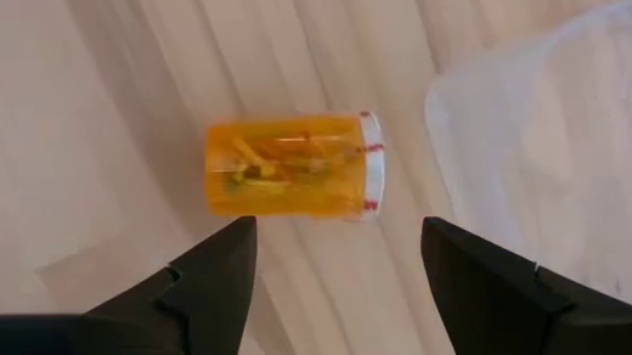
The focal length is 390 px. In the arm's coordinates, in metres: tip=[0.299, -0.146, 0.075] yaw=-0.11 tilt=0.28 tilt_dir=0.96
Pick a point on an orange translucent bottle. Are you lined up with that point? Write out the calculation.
Orange translucent bottle: pixel (292, 167)
Where the gripper would land: (320, 200)
Gap right in the image ≈ -0.010 m
Gap up in the image ≈ 0.013 m
Image right, in the arm's axes = (cos(yaw), sin(yaw)) = (cos(-0.11), sin(-0.11)) = (0.994, -0.110)
Image up, in the arm's axes = (-sin(yaw), cos(yaw)) = (0.110, 0.994)
Move = gap right × image right + gap up × image up = -0.010 × (0.994, -0.110) + 0.013 × (0.110, 0.994) = (-0.009, 0.014) m
Target = tip + move = (0.299, -0.146) + (-0.009, 0.014) = (0.290, -0.132) m
Length of the move = √((-0.009)² + 0.014²) = 0.017 m
Lined up (within 0.02 m)? 0.017 < 0.02, so yes
